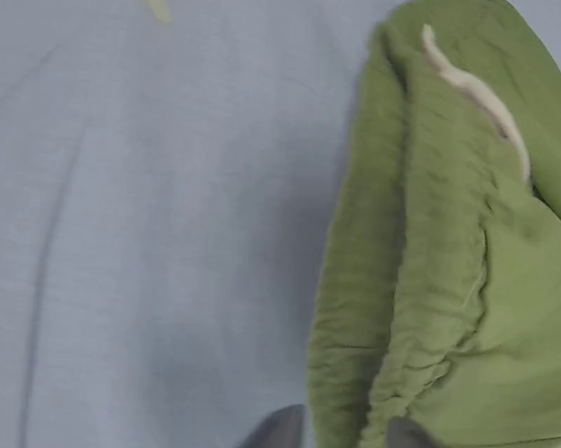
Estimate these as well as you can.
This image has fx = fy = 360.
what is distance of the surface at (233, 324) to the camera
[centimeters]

12.6

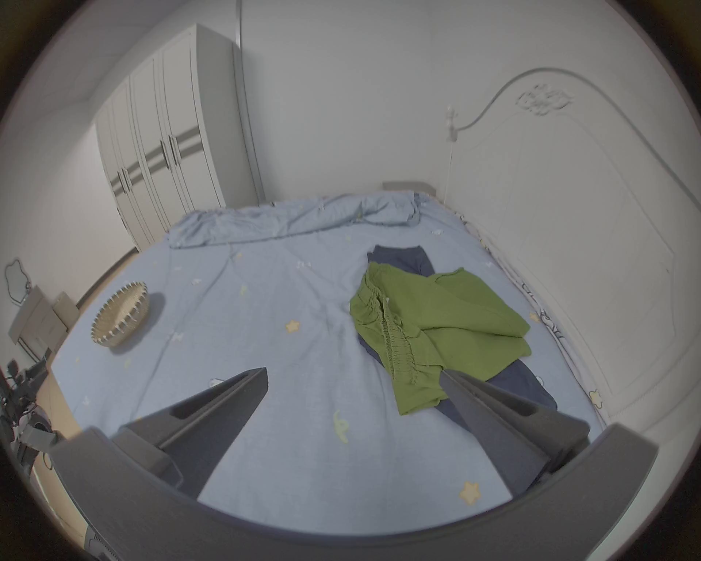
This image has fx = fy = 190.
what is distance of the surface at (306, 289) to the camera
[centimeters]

49.8

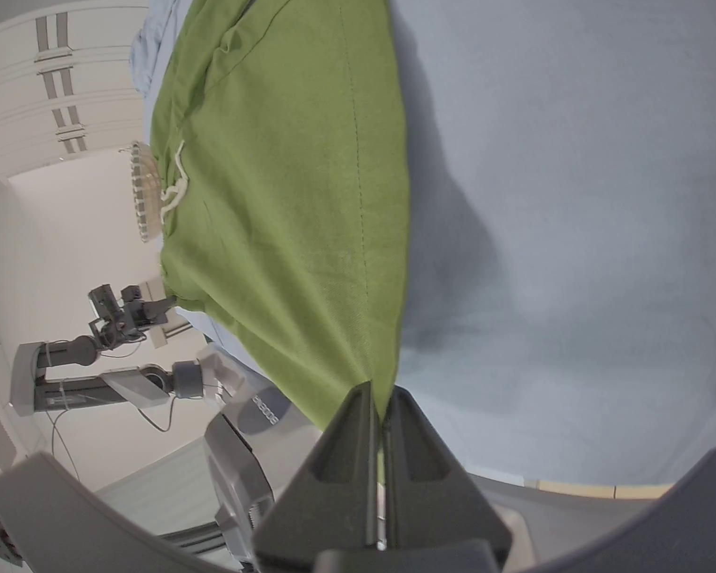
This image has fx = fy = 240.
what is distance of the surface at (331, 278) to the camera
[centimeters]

11.9

